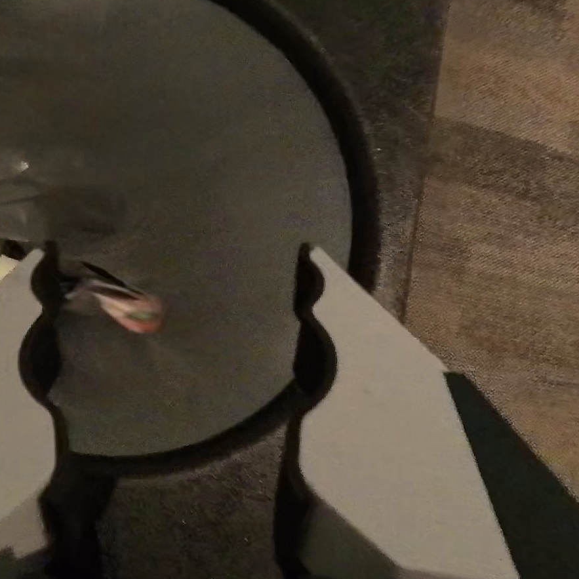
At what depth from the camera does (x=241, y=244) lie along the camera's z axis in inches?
9.11

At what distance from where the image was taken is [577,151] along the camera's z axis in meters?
1.329

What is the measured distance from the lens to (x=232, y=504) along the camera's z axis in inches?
8.37

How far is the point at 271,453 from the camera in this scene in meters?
0.220

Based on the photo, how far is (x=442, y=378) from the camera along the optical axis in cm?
9.6

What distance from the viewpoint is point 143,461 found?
202 mm

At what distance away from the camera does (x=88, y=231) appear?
208 millimetres

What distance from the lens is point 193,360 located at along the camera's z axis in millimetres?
217

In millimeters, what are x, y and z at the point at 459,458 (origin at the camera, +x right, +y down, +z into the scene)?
(23, 24, 81)

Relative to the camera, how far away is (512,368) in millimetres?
1212
